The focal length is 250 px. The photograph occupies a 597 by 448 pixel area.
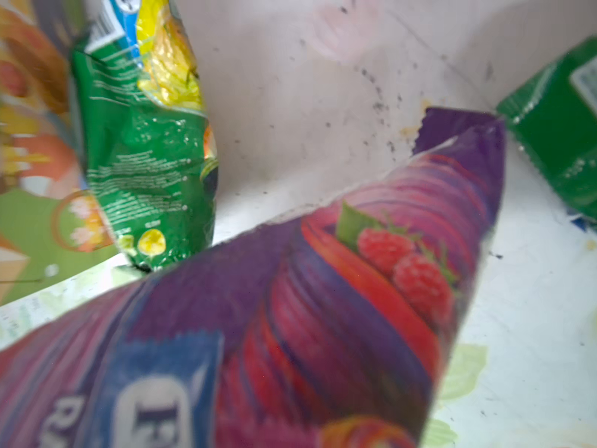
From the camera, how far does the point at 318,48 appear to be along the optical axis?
0.481 feet

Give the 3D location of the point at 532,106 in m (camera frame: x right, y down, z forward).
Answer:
(0.083, -0.039, 0.103)

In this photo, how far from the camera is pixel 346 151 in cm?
15.4

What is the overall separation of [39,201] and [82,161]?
3.0cm

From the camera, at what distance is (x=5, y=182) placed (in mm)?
106

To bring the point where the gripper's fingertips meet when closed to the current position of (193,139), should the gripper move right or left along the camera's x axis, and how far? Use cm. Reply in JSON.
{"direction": "left", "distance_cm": 4.6}

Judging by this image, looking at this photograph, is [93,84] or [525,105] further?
[93,84]

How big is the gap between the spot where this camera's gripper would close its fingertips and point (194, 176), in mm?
101

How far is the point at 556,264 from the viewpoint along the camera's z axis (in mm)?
145

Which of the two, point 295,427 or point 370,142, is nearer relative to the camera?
point 295,427

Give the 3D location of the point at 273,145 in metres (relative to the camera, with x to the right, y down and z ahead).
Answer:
(-0.017, -0.046, 0.160)

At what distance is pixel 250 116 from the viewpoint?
0.16m

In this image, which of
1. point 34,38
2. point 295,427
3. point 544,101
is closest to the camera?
point 295,427

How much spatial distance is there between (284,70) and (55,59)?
5.19 inches

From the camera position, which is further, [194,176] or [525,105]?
[194,176]

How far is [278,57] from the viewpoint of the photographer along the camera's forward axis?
15.1 cm

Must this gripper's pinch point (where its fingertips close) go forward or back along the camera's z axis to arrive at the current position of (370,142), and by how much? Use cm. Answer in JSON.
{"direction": "forward", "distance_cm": 6.0}

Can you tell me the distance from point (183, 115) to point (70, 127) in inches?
2.83

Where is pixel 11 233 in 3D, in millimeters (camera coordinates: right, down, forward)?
(-145, 4, 110)

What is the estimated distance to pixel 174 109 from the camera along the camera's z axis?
13.2 cm

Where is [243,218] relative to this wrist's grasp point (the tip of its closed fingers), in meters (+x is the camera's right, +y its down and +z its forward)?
(-0.027, -0.058, 0.082)

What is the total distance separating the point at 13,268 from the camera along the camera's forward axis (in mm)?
113

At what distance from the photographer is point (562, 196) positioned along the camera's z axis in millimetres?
112

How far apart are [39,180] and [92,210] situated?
32mm

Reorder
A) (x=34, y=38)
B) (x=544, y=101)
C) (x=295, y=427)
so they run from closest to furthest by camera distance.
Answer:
1. (x=295, y=427)
2. (x=544, y=101)
3. (x=34, y=38)

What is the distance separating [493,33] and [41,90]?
0.746ft

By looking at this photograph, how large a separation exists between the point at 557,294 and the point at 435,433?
111 mm
